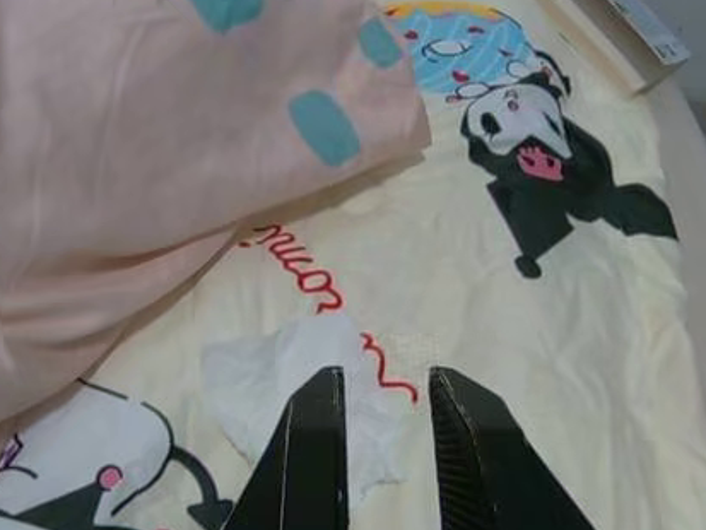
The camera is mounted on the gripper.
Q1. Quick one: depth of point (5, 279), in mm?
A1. 277 mm.

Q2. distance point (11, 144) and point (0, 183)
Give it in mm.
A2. 17 mm.

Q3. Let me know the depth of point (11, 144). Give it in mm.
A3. 276 mm.

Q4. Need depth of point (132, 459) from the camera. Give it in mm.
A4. 314 mm.

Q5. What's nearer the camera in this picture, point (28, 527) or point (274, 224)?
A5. Point (28, 527).

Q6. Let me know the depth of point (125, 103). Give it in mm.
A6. 317 mm.

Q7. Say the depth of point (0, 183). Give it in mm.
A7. 273 mm.

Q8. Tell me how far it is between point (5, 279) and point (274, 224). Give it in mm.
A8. 173 mm.

